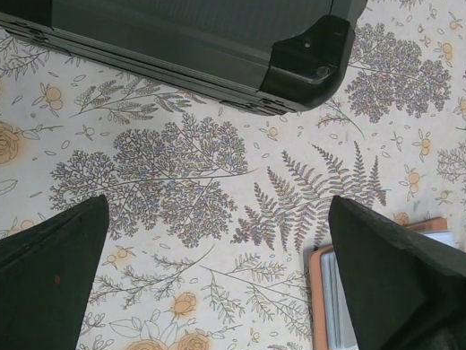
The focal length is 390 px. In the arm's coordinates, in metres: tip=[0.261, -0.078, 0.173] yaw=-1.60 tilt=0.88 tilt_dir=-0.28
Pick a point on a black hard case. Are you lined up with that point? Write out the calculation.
Black hard case: at (220, 15)
Going straight down, the gripper lands at: (163, 176)
Gap right in the picture ≈ 0.014 m
Gap up in the picture ≈ 0.091 m
Picture right, in the arm's axes = (cos(yaw), sin(yaw)) = (cos(-1.60), sin(-1.60)) = (-0.029, -1.000)
Picture up, in the arm's axes = (-sin(yaw), cos(yaw)) = (1.000, -0.029)
Move = gap right * picture right + gap up * picture up = 0.014 * (-0.029, -1.000) + 0.091 * (1.000, -0.029) = (0.091, -0.017) m
Target = tip + move = (0.261, -0.078) + (0.091, -0.017) = (0.352, -0.095) m
Length of the move = sqrt(0.091^2 + (-0.017)^2) = 0.093 m
Lined up (within 0.02 m)? 0.093 >= 0.02, so no
